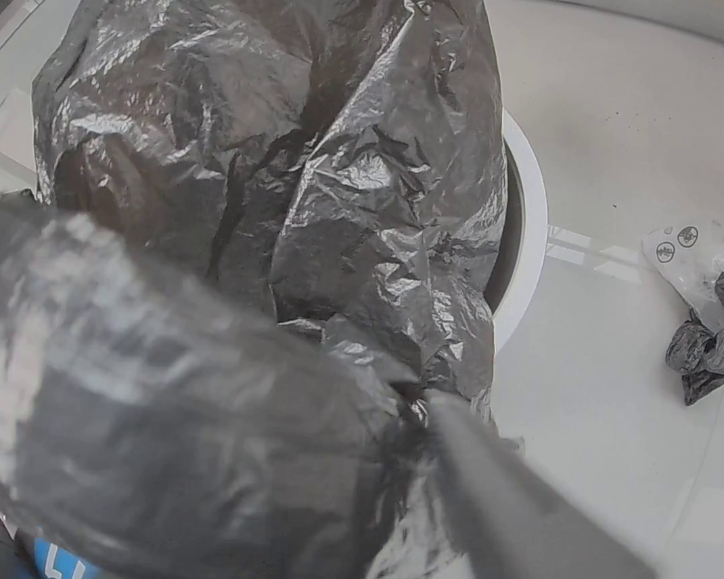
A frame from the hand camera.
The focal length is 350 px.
Operator: Where along the depth axis is the spot at (625, 191), counting from the camera (centimeters)?
Robot: 36 cm
Operator: The spot at (644, 335) vs the spot at (601, 93): is the first one farther from the camera? Reply YES or NO.
Robot: NO
Operator: How far do you reckon the spot at (601, 93) is from the spot at (504, 67) (centimeters)?
Robot: 15 cm
Operator: The spot at (644, 335) to the spot at (638, 488), how far (centimeters)?
Robot: 17 cm
